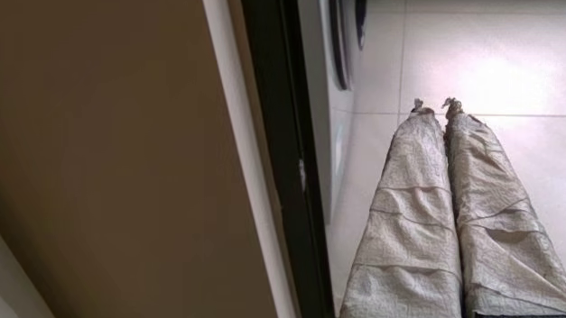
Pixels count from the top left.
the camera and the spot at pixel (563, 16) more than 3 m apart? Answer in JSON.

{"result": false}

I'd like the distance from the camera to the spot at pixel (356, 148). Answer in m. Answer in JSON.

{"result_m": 1.37}

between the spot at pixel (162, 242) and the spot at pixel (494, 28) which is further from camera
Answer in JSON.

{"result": "spot at pixel (494, 28)"}

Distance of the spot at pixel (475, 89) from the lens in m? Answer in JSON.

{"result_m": 1.48}

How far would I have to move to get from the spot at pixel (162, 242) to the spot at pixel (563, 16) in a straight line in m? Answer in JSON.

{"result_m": 1.55}

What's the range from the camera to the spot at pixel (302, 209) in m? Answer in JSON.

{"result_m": 0.69}

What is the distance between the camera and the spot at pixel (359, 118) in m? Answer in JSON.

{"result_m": 1.46}

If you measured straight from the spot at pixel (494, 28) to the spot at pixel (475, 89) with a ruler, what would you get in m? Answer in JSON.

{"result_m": 0.32}

